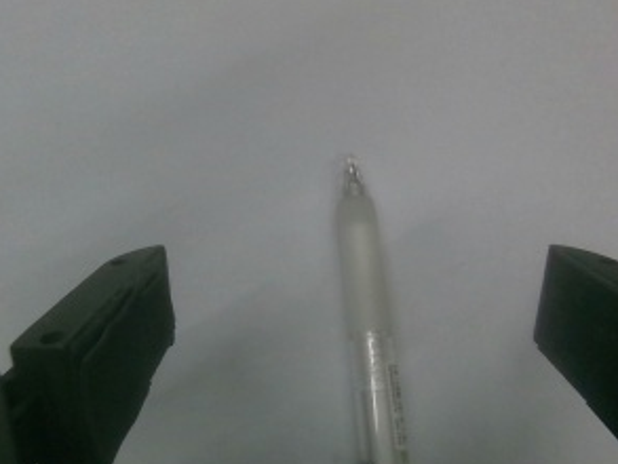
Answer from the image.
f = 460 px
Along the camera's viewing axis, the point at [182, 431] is 0.118 meters out.
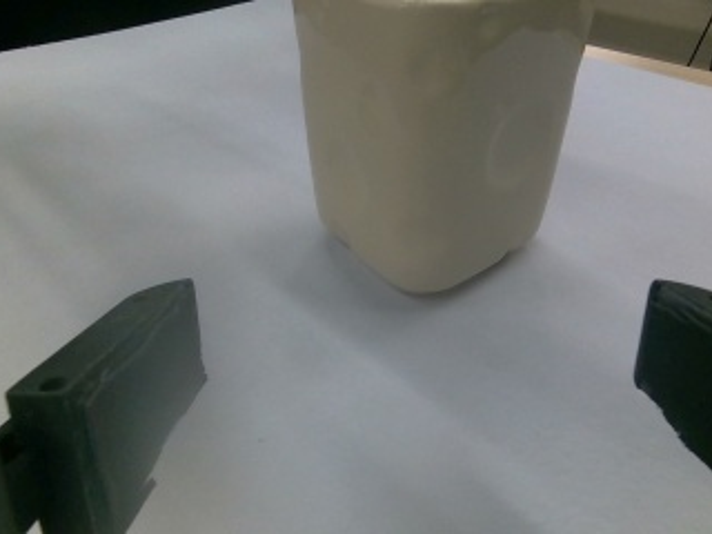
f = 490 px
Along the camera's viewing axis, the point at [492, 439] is 0.145 meters out.
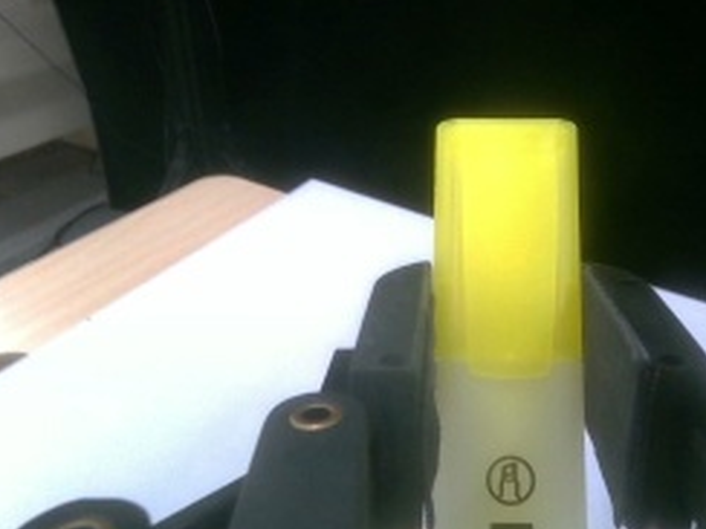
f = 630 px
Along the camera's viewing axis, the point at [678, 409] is 0.067 meters out.
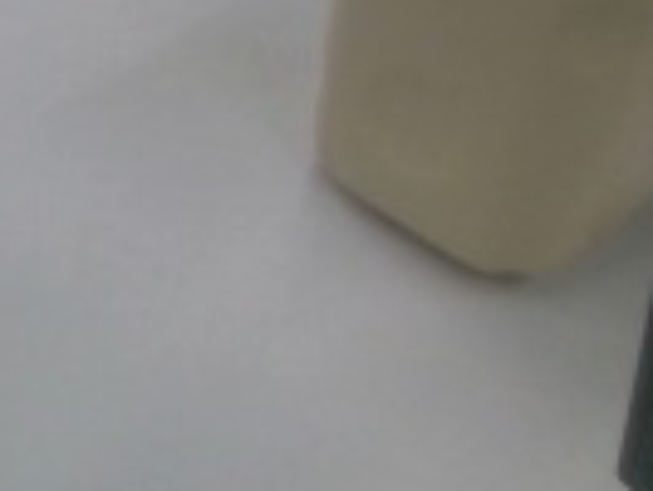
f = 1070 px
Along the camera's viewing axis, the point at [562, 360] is 0.294 meters out.
